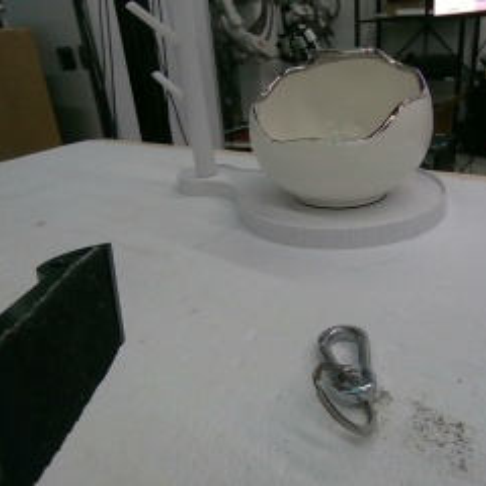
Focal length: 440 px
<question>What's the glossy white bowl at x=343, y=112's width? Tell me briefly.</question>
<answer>The glossy white bowl at x=343, y=112 measures 124 mm across.</answer>
